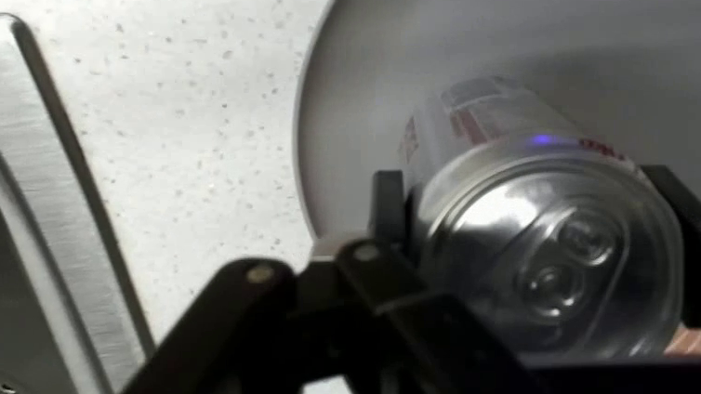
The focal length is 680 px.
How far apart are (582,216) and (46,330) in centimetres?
31.1

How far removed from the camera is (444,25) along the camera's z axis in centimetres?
27.4

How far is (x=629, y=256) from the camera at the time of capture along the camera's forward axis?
140 mm

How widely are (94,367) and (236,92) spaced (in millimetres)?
172

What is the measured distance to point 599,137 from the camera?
0.29m

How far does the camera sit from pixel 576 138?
0.14m

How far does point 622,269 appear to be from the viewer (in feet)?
0.46

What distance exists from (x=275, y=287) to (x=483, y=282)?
5.0 cm

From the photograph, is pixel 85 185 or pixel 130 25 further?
pixel 85 185

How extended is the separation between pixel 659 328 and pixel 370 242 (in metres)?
0.07

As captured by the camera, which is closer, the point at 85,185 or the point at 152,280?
the point at 85,185

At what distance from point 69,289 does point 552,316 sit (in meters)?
0.27

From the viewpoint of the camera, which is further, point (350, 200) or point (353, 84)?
point (350, 200)

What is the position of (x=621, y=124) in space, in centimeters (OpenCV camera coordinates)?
(12.0, -3.2, 29.2)

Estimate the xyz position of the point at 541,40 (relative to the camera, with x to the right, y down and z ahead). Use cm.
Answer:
(8.0, -6.6, 27.6)

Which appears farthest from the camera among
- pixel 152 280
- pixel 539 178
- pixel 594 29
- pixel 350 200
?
pixel 152 280

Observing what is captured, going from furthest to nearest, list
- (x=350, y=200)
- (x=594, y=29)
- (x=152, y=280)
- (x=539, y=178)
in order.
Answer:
(x=152, y=280) → (x=350, y=200) → (x=594, y=29) → (x=539, y=178)

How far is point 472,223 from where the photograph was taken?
141 mm

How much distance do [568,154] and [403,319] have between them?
2.42 inches

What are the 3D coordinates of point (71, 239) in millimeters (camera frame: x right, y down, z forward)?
(-130, 19, 331)

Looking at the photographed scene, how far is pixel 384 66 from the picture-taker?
0.925 ft

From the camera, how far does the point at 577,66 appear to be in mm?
280

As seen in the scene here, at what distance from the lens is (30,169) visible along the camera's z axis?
0.31m
